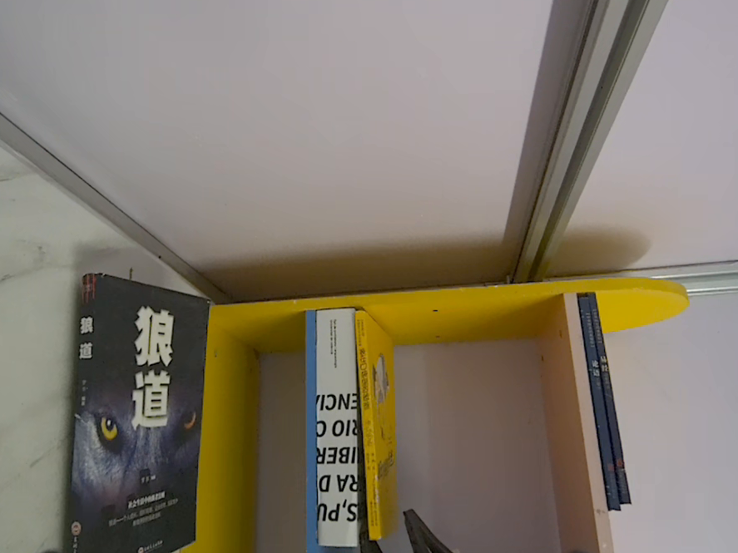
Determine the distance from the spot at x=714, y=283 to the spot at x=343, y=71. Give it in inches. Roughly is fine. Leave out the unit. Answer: 24
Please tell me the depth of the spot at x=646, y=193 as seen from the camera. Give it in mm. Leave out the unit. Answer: 552
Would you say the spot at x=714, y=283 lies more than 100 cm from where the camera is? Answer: No.
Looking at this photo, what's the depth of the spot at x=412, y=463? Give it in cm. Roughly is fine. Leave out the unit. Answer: 75
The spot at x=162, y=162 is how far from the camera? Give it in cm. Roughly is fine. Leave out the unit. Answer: 46
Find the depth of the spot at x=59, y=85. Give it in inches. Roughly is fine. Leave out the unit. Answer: 14
